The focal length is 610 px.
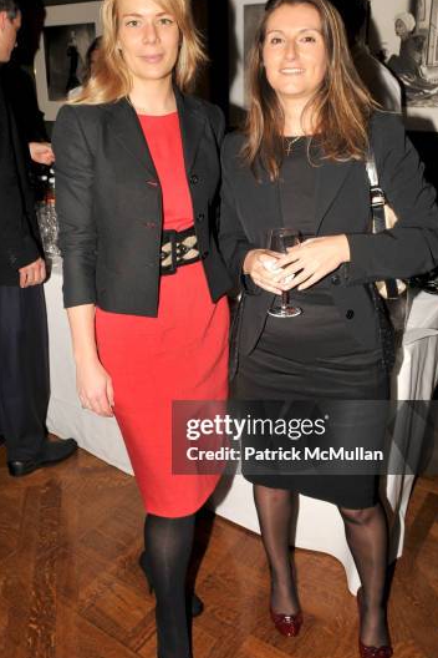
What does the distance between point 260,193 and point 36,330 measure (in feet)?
4.94

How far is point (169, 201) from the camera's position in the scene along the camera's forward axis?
157 centimetres

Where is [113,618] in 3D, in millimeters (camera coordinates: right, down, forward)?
(-350, 963, 2061)

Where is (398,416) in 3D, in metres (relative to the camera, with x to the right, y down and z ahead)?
(0.61, 0.30, 2.06)

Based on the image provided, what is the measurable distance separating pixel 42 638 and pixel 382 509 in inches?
45.7

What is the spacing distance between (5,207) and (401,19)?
97.4 inches

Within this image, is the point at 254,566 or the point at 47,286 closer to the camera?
the point at 254,566

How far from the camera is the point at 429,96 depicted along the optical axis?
3440mm

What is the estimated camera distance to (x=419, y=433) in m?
2.30

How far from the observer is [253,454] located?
6.07ft

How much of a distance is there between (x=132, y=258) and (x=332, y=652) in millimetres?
1370

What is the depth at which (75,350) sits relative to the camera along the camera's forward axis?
1604 millimetres

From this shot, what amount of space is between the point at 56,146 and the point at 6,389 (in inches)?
59.6

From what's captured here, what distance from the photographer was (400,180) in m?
1.51

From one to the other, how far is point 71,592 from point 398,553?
1.18 meters

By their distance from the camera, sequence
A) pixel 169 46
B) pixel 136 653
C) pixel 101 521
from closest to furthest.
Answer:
pixel 169 46
pixel 136 653
pixel 101 521

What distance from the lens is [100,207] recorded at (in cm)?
152

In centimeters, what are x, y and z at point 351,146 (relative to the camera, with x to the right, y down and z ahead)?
(33, -45, 148)

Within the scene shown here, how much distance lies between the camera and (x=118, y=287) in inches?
61.3

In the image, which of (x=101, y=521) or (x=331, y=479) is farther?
(x=101, y=521)

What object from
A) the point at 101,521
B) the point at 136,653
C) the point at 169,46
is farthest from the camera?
the point at 101,521

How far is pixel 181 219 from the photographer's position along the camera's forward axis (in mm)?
1597
